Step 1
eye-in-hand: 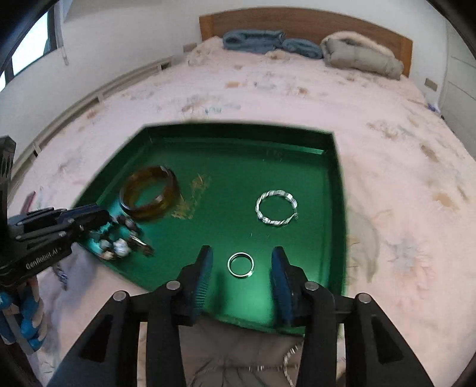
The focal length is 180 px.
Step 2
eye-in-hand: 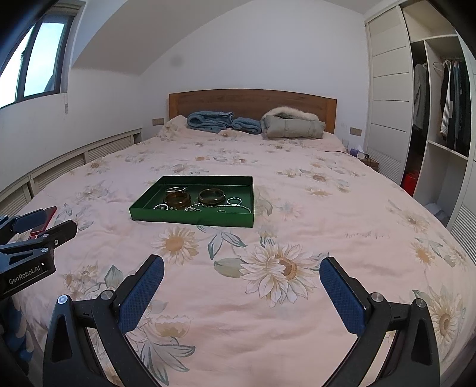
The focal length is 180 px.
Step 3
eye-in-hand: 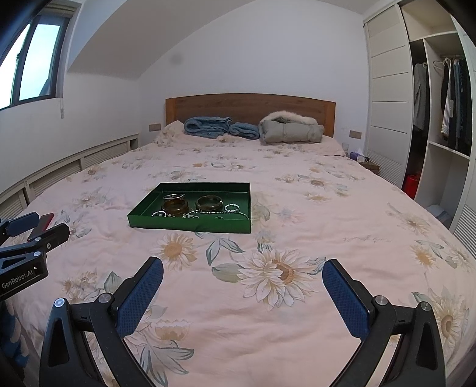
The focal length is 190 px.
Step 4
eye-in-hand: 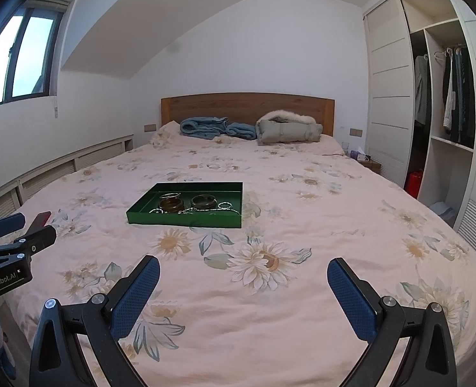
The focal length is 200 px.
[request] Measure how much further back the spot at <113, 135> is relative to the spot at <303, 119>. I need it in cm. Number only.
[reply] 23.7
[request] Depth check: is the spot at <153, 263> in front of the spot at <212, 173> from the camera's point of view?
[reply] yes
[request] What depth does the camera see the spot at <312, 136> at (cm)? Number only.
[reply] 147.4
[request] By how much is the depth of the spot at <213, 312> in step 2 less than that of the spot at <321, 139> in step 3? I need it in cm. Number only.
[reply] 123.6
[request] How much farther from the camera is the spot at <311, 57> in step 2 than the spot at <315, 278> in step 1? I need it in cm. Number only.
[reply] 129.2
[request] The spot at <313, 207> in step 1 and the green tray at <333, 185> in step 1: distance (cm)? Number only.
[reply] 3.2
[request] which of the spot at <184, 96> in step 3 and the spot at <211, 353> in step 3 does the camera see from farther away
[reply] spot at <184, 96> in step 3
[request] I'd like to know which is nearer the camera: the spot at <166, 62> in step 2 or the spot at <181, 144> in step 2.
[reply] spot at <181, 144> in step 2
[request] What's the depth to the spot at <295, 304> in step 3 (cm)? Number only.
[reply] 22.6
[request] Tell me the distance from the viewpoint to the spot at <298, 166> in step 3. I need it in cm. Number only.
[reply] 89.8
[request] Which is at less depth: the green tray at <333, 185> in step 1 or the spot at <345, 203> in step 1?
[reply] spot at <345, 203> in step 1
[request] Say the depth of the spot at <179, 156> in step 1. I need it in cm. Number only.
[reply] 24.4
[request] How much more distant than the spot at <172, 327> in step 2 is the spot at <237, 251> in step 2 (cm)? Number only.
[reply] 14.0
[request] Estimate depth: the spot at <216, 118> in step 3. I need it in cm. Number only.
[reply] 164.1
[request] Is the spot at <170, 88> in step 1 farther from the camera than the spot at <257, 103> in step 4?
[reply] no
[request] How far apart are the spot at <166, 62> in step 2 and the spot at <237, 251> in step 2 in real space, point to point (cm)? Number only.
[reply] 231.6
